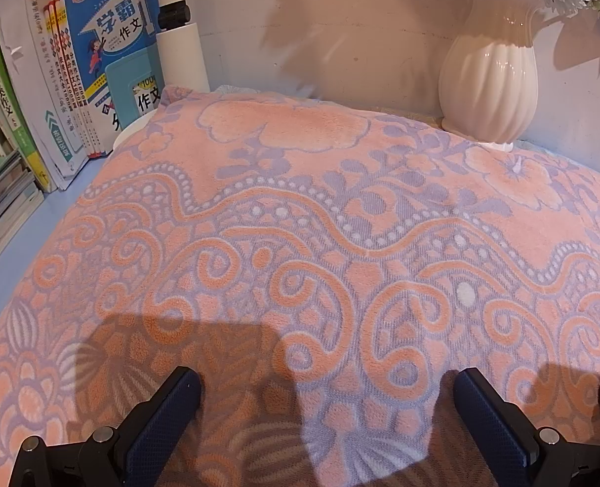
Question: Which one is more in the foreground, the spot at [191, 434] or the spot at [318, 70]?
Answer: the spot at [191, 434]

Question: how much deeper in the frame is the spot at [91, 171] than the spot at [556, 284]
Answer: 0.155 metres

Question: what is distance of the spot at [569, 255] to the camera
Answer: 0.135 metres

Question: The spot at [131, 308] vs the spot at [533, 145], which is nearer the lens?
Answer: the spot at [131, 308]

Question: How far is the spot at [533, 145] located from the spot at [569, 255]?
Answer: 0.187 metres

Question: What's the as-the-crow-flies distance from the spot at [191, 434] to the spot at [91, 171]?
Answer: 0.310 metres

